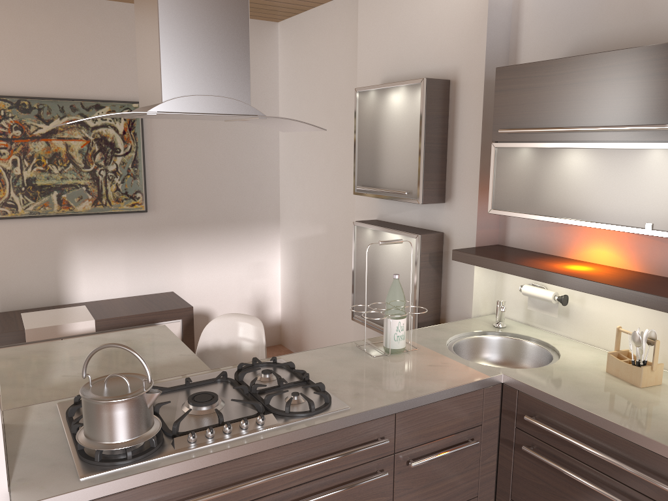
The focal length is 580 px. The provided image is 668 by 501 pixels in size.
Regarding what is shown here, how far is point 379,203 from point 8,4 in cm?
269

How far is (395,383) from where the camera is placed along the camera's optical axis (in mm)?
2040

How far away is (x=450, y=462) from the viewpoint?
206 centimetres

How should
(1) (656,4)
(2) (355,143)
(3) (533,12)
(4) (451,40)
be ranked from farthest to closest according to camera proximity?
(2) (355,143) → (4) (451,40) → (3) (533,12) → (1) (656,4)

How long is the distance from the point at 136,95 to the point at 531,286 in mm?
3073

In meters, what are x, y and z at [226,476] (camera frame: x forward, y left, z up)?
(1.59, 0.30, -0.62)

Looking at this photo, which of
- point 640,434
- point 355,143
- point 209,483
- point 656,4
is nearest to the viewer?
point 209,483

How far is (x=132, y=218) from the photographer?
169 inches

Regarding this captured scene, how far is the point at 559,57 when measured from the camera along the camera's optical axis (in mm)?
2455

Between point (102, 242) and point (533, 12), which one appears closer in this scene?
point (533, 12)

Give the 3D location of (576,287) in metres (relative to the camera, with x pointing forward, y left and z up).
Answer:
(2.13, -0.89, -0.14)

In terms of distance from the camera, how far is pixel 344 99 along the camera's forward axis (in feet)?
12.8

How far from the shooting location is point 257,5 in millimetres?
4089

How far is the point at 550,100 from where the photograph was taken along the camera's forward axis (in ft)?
7.03

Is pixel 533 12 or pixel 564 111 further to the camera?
pixel 533 12

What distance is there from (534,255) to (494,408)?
0.76 m

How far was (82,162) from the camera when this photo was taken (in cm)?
404

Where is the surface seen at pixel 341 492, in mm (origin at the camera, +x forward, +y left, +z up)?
(1819, -24, -762)

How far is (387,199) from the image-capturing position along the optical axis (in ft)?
10.9

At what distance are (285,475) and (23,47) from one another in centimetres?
344

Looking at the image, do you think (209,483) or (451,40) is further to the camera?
(451,40)

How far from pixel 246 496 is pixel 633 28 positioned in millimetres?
2122

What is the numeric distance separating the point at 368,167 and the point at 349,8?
1.26 m
